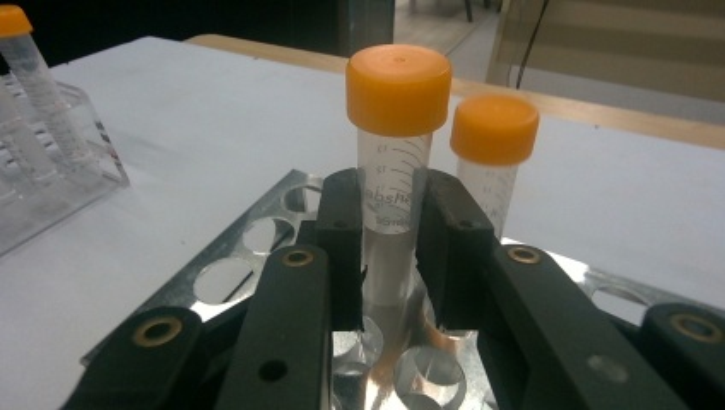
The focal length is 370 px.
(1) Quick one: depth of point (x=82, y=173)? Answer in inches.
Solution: 10.0 inches.
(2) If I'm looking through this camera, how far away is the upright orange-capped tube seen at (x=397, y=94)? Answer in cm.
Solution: 5.9 centimeters.
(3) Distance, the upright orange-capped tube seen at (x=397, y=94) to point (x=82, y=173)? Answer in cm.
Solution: 27.7 centimeters.
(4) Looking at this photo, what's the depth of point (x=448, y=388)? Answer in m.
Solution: 0.086 meters.
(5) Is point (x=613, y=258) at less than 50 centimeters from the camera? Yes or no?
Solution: Yes.
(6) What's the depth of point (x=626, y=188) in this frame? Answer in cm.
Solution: 27.9 centimeters.
